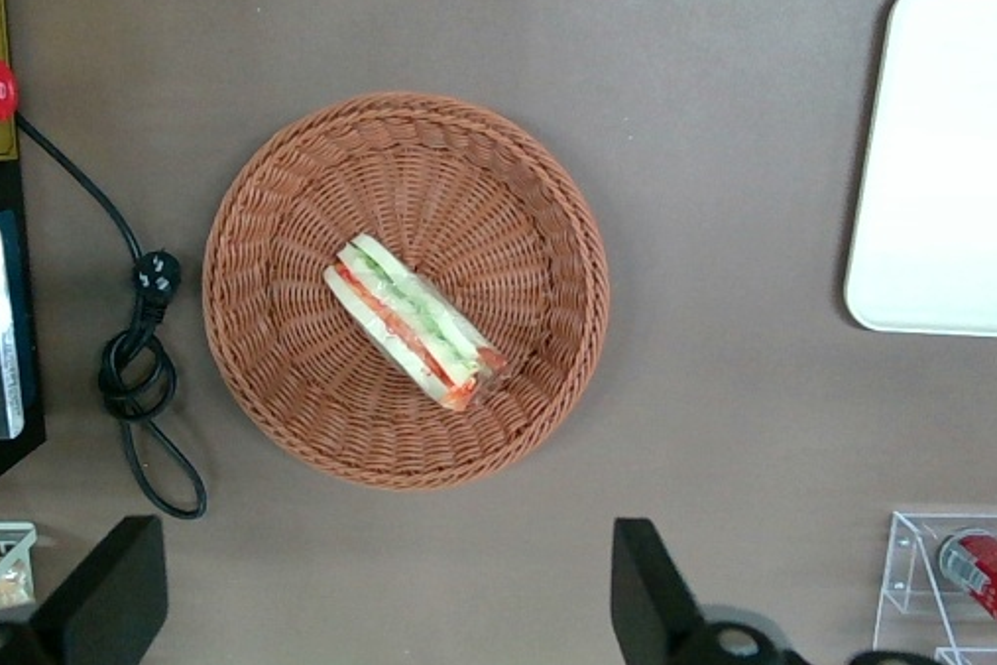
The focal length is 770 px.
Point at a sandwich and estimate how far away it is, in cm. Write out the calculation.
Pixel: (415, 323)
Opposite edges: (381, 350), (438, 293)
Apparent span = √((438 - 381)² + (350 - 293)²) = 81 px
Physical span ≈ 5.5 cm
Depth = focal length × physical span / apparent span = 770 × 5.5 / 81 = 52.3 cm
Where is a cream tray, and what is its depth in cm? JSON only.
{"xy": [976, 158], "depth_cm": 57.3}
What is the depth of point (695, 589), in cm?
65.9
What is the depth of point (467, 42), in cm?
56.4
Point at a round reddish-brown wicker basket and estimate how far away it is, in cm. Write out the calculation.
Pixel: (270, 195)
Opposite edges: (203, 291), (608, 291)
Apparent span = 608 - 203 = 405 px
Physical span ≈ 29.2 cm
Depth = focal length × physical span / apparent span = 770 × 29.2 / 405 = 55.5 cm
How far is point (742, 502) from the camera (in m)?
0.640
